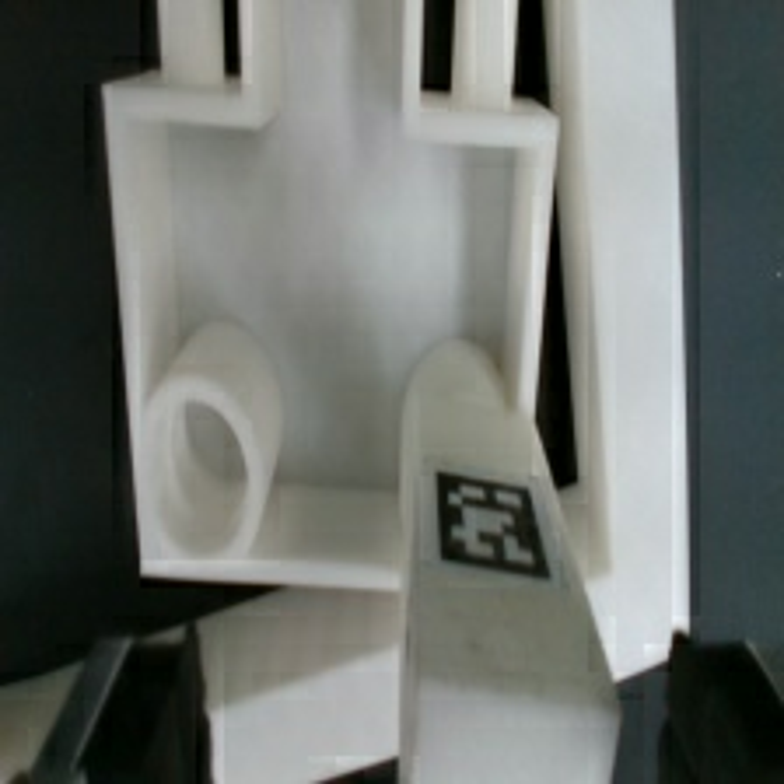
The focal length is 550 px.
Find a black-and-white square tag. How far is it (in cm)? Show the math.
Location: (484, 523)
Edges: (439, 515), (539, 533)
Span in pixels = √((539 - 439)² + (533 - 515)²) = 102 px
True span ≈ 1.9 cm
Depth = focal length × true span / span in pixels = 550 × 1.9 / 102 = 10.2 cm
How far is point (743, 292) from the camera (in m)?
0.16
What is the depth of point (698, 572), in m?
0.18
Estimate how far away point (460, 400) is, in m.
0.14
